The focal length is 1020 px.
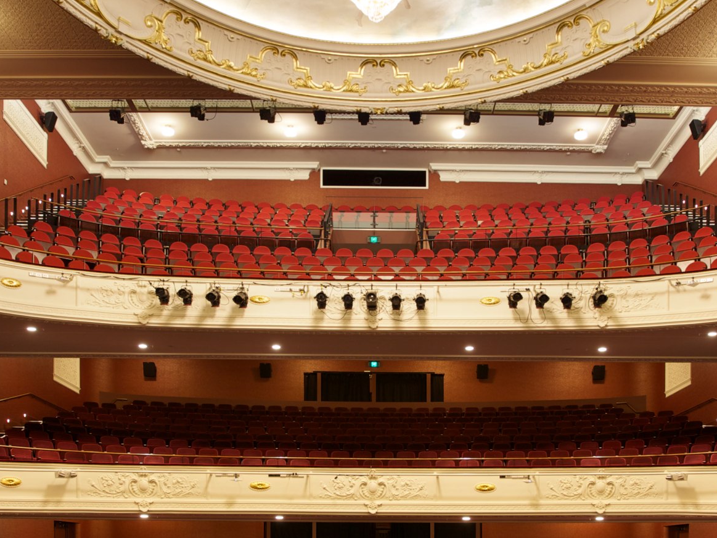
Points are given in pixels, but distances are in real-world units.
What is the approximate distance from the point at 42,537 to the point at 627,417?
11.2m

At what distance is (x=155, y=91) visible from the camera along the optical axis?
54.8 ft

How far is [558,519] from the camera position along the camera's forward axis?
47.5 feet

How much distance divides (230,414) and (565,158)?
373 inches

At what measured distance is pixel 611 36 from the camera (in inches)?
605

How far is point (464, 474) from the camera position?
583 inches

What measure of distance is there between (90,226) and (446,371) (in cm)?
823

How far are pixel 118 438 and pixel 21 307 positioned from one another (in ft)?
12.8

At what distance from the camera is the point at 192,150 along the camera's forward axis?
23011mm

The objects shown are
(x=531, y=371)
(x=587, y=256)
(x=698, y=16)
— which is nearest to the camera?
(x=698, y=16)

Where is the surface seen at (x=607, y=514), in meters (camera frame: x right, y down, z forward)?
(3.48, 3.40, 14.46)

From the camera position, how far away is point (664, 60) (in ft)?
51.5

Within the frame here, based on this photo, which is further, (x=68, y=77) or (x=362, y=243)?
(x=362, y=243)

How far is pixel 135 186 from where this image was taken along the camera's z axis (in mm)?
23436

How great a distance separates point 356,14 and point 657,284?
6.72m

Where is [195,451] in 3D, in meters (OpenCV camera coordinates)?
(-2.66, 2.96, 16.98)

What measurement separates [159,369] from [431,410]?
230 inches

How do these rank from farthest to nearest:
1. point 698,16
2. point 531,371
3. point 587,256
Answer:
point 531,371
point 587,256
point 698,16

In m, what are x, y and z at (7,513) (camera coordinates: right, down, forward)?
(-4.68, 3.24, 13.98)

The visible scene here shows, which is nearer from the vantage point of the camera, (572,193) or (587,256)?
(587,256)

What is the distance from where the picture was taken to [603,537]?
20.7m

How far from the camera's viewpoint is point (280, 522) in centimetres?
2083
